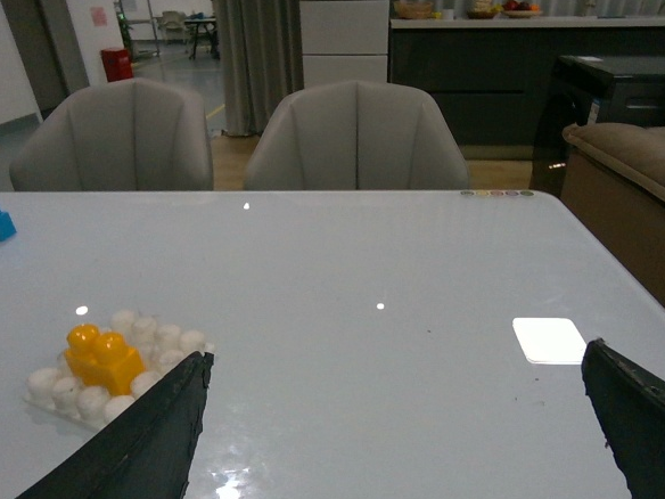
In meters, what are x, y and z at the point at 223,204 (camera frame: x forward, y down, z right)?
(0.860, -0.085, -0.205)

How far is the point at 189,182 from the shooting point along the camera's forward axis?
98.0cm

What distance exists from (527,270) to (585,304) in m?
0.09

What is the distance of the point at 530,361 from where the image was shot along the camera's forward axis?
1.555ft

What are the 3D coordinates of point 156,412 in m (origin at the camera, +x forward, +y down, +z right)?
(0.079, 0.029, -0.031)

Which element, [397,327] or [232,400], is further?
[397,327]

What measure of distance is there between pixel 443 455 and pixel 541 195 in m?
0.63

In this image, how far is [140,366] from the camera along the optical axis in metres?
0.43

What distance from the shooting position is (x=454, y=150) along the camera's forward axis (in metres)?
0.96

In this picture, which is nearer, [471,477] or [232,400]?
[471,477]

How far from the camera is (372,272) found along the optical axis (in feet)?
2.09

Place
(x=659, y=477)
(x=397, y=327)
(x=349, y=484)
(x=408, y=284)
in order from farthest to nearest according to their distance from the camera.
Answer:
(x=408, y=284) → (x=397, y=327) → (x=349, y=484) → (x=659, y=477)

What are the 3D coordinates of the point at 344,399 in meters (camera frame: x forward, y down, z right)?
(0.434, 0.144, 0.012)

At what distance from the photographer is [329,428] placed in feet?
1.33

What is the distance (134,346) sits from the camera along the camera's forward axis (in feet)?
1.50

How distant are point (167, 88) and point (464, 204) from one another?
0.71 metres

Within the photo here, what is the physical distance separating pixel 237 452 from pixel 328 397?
98 mm

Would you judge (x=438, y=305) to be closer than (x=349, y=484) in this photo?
No

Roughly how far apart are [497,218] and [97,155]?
0.90 m

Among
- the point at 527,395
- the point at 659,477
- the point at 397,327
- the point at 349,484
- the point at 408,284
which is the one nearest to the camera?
the point at 659,477

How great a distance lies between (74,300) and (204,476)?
1.130ft

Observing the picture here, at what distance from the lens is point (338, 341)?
1.670ft

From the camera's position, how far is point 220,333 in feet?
1.72
